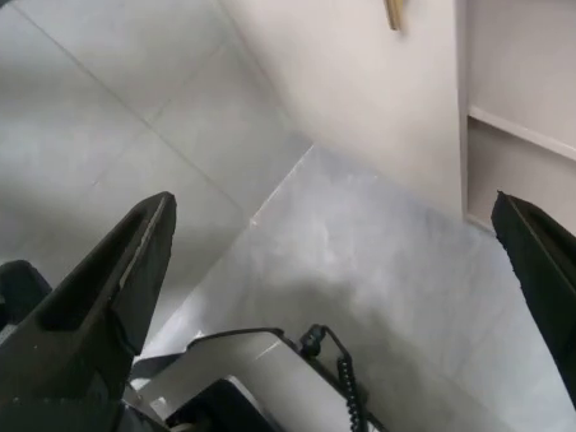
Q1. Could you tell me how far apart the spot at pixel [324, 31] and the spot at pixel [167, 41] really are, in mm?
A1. approx 290 millimeters

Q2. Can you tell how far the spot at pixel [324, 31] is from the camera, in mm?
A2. Approximately 526 millimeters.

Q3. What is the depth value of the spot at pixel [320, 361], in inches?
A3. It's 27.7 inches away.

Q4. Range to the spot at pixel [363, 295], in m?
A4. It's 0.926 meters away.

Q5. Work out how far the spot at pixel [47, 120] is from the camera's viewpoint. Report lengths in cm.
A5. About 63.8 centimeters.

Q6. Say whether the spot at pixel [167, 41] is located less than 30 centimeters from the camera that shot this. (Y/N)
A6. N

